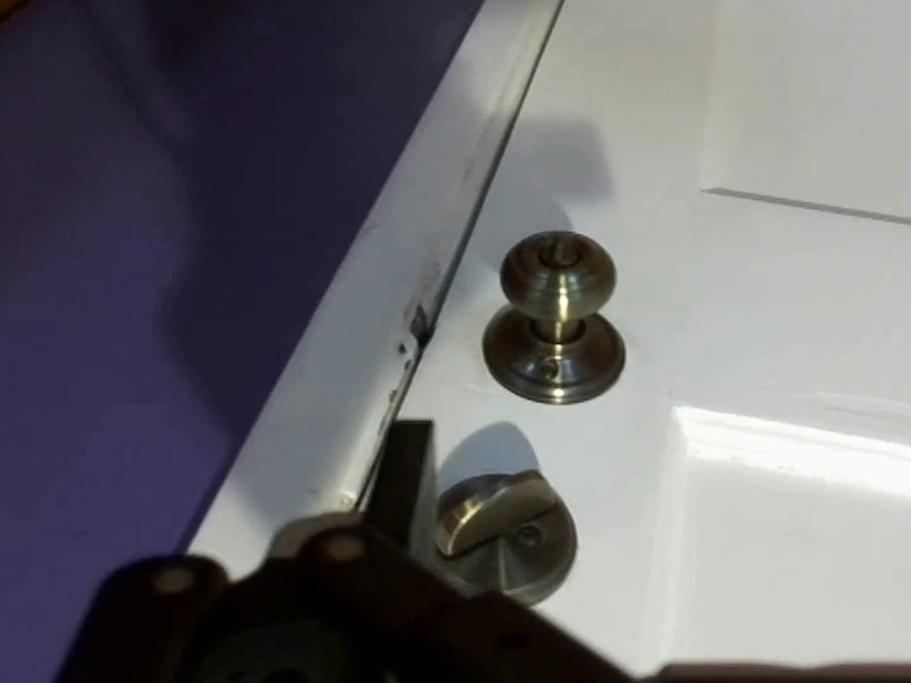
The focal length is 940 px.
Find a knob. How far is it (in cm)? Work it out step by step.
Location: (555, 351)
Endpoints: (539, 234), (560, 403)
Span in the image = √((560 - 539)² + (403 - 234)²) = 170 px
True span ≈ 7.8 cm
Depth = focal length × true span / span in the image = 940 × 7.8 / 170 = 43.1 cm
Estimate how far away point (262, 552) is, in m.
0.35
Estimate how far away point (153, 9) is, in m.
0.67
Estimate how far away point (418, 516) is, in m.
0.13
